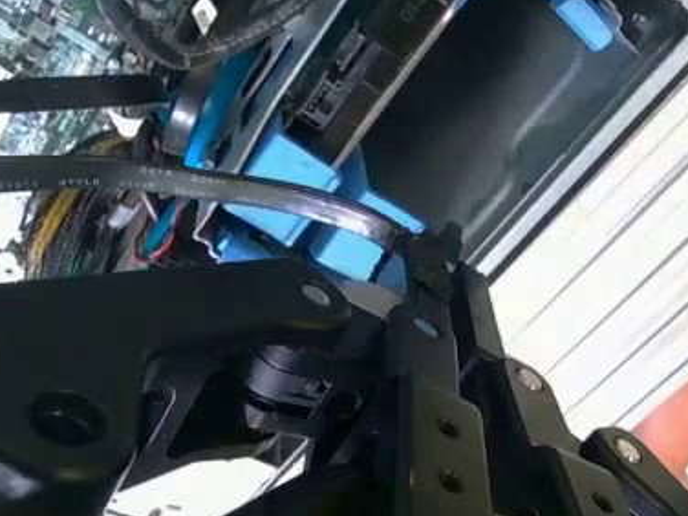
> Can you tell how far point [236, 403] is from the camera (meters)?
About 0.105 m.
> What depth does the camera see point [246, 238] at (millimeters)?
About 205 mm.
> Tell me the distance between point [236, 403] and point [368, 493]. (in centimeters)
About 2.8 cm.
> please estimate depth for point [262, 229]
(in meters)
About 0.205 m.
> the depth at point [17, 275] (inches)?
About 14.1 in.
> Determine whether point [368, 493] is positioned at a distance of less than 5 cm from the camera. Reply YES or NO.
NO.
